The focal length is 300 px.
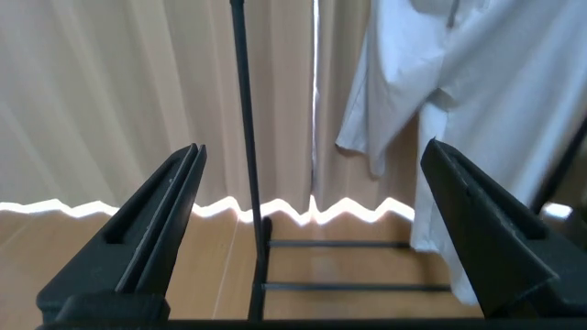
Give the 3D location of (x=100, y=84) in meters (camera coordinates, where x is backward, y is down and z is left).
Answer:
(-0.886, -0.241, 0.568)

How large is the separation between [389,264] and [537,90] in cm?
67.4

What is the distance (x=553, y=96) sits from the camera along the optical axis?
40.7 cm

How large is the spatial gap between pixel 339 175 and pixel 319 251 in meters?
0.267

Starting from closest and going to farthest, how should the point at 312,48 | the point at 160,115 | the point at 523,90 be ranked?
1. the point at 523,90
2. the point at 312,48
3. the point at 160,115

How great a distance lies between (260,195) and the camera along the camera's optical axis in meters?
1.094

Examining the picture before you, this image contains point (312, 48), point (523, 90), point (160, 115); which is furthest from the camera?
point (160, 115)

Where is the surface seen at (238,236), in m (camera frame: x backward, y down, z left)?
(-1.022, 0.242, 0.181)

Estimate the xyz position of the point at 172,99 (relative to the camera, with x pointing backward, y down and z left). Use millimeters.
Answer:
(-914, -202, 361)

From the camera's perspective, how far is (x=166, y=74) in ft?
2.862

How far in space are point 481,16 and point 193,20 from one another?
662 millimetres

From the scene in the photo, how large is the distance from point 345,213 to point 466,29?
0.761 m

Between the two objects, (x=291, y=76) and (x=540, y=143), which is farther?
(x=291, y=76)

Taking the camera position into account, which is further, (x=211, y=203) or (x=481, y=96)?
(x=211, y=203)

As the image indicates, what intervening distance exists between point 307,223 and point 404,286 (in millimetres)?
375

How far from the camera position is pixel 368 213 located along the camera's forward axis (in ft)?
3.660

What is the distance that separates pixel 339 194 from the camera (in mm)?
1094

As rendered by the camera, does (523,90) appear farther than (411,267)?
No

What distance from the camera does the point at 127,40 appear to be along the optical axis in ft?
2.734

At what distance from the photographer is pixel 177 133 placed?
98.4 cm

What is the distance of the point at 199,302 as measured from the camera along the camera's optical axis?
0.832m

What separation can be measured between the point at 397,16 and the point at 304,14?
242 mm

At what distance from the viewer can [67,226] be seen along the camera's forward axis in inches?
42.71
